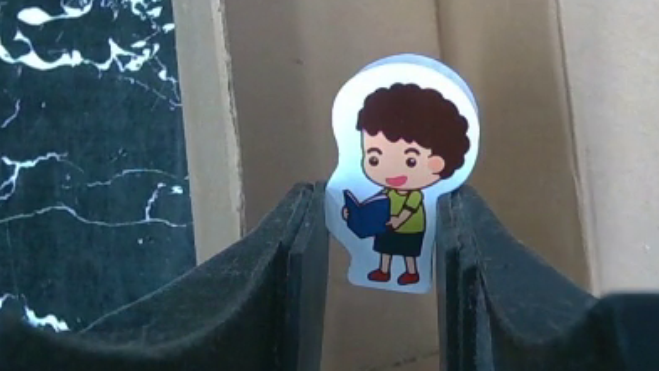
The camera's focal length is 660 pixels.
1. From this vantage point, how far off is the small eraser located at <406, 114>?
(A) 13cm
(B) 8cm
(C) 21cm
A
2. I need the width of the small eraser located at <406, 114>.
(A) 3cm
(B) 5cm
A
